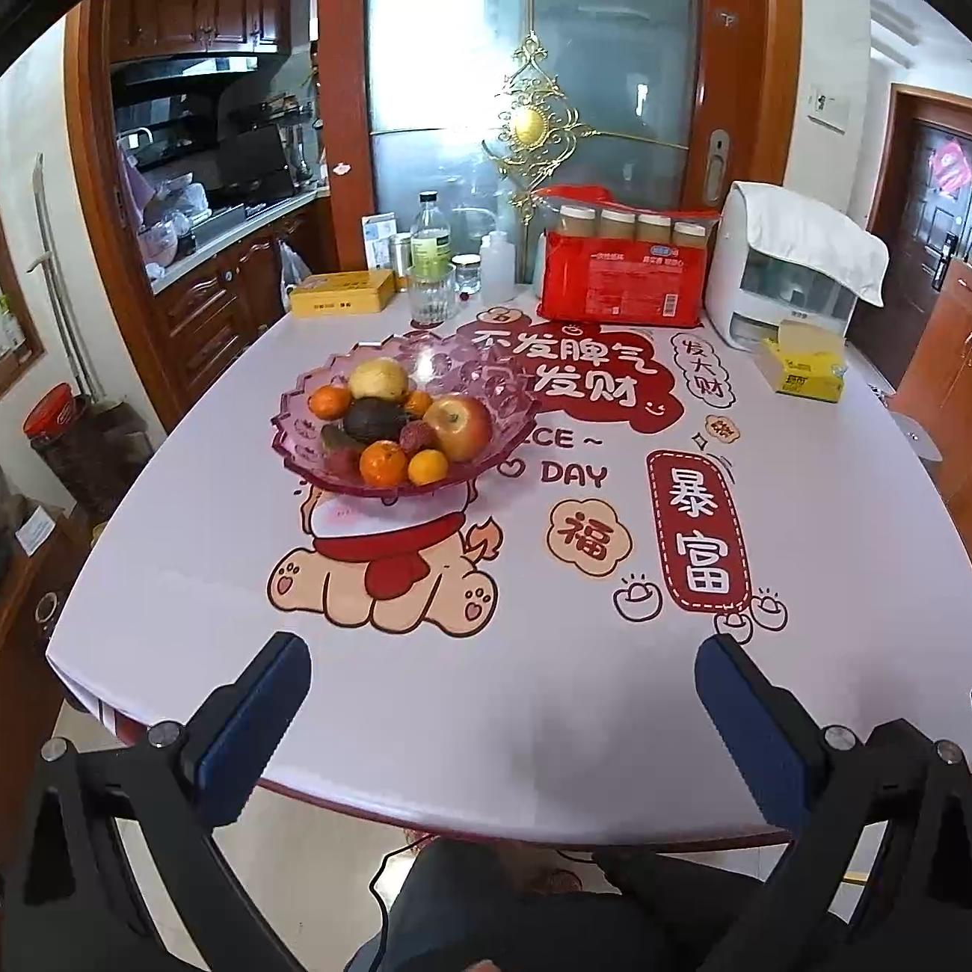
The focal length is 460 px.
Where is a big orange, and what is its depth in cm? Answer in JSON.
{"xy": [381, 463], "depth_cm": 40.6}
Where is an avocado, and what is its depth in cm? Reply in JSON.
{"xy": [373, 419], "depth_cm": 46.1}
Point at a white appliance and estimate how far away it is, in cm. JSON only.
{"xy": [780, 251], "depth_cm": 52.4}
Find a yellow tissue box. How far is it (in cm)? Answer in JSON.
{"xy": [360, 291], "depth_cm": 72.9}
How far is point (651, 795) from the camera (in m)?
0.274
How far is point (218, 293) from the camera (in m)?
1.380
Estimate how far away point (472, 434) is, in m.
0.435
